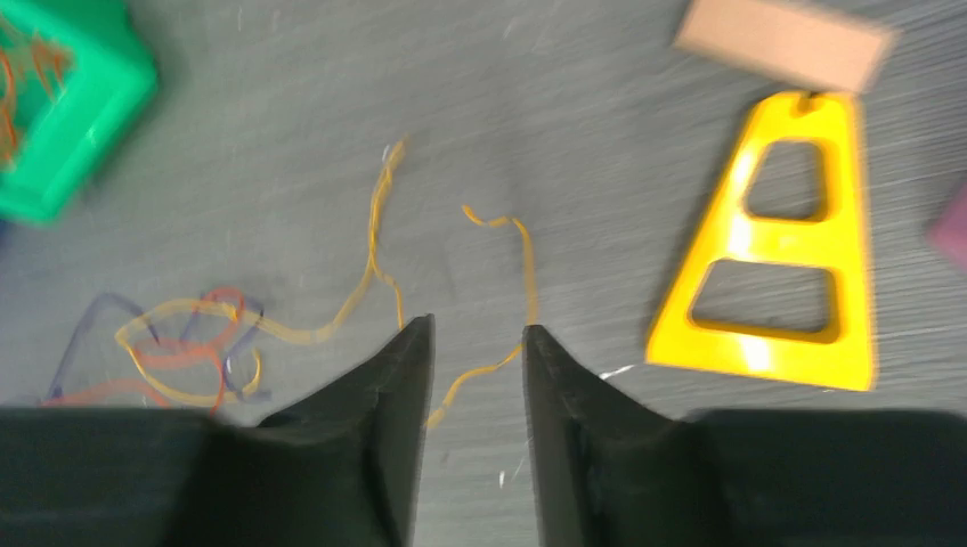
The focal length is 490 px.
With respect to the fingertips, the green plastic bin near (75,111) shows up on the left side of the frame.
With the camera unmoved, the horizontal direction the wooden block near (817,48) must move in to be centred is left.
